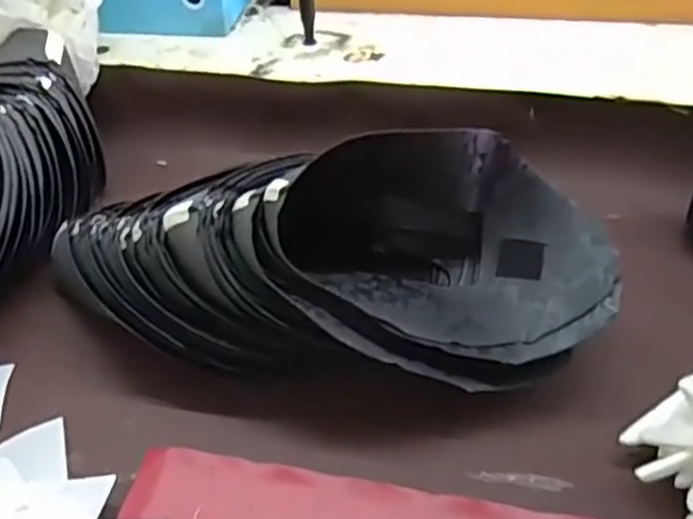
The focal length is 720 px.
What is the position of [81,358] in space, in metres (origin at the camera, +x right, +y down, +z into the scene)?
(-0.209, 0.078, 0.555)

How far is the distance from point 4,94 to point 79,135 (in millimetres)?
75

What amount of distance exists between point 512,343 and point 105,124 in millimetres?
486

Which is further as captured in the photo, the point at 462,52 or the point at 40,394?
the point at 462,52

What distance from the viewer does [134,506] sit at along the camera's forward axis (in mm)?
423

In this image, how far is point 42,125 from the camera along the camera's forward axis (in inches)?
25.13

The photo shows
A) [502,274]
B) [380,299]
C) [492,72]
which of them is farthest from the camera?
[492,72]

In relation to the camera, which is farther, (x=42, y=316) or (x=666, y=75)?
(x=666, y=75)

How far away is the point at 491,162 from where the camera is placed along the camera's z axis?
0.51 meters

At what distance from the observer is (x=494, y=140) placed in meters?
0.51

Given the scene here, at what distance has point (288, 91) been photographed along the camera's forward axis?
743 mm

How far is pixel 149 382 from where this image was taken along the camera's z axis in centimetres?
54.4

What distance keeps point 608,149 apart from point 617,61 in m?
0.12

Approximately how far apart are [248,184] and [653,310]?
1.289ft

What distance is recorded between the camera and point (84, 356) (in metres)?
0.56

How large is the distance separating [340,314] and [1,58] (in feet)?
1.35

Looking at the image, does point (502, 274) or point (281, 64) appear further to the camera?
point (281, 64)

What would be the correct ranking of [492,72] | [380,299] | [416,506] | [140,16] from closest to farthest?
[416,506] → [380,299] → [492,72] → [140,16]

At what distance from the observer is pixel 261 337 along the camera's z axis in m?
0.50

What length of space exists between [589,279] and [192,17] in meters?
0.54

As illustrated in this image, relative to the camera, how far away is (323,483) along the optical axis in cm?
43.1

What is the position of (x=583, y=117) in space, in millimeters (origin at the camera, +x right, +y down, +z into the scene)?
(218, -131, 699)

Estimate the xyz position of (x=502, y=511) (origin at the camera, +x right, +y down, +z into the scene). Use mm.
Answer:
(89, 144, 419)
